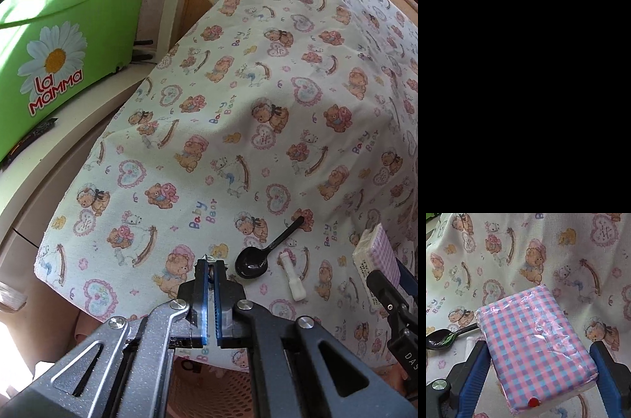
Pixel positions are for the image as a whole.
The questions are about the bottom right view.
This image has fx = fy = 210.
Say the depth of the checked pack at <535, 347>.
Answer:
It's 10.9 cm away.
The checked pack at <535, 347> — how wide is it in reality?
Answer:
Just about 4.9 cm.
